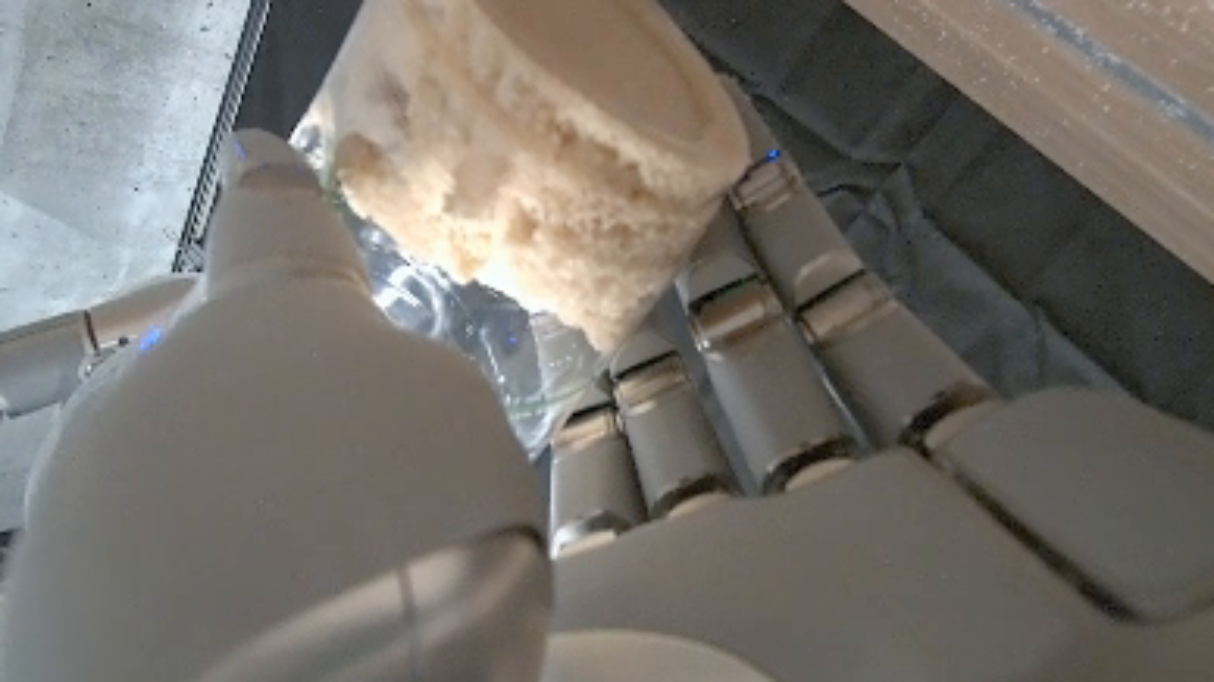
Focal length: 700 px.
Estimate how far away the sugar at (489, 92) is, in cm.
10.0
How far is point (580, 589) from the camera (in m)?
0.063
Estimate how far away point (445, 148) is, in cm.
9.8
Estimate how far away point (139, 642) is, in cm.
4.4
